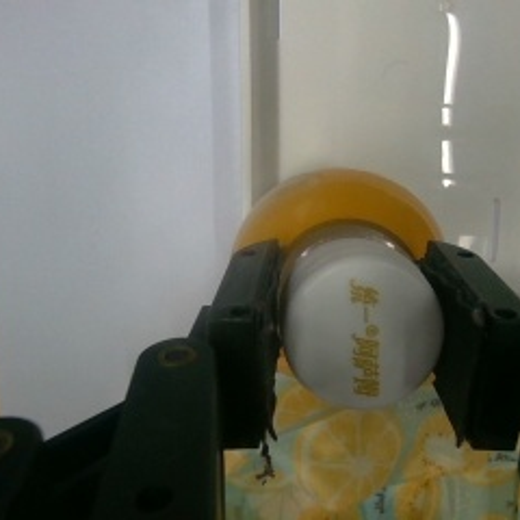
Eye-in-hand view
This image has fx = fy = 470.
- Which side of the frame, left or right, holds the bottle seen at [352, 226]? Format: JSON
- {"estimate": "right"}
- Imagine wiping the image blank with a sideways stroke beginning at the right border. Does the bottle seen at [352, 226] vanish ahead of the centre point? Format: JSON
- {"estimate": "yes"}
